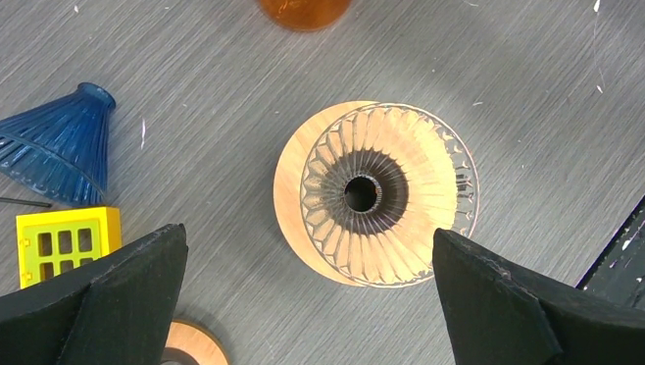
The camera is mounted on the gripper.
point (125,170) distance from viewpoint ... 349 millimeters
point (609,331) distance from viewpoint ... 62 millimeters
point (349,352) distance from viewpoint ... 354 millimeters
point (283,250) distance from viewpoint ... 357 millimeters
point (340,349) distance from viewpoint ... 354 millimeters
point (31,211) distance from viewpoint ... 336 millimeters
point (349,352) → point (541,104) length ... 285 millimeters
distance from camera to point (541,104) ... 397 millimeters
